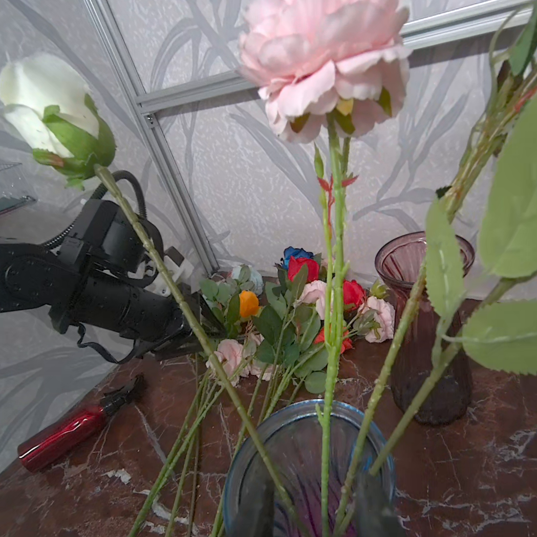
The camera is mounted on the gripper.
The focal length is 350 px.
(1) How would you describe where the white rose is, relative to the fingers, on all three gripper axes? Measure in cm.
Solution: left: 13.8, then up: 9.1, then forward: 15.1
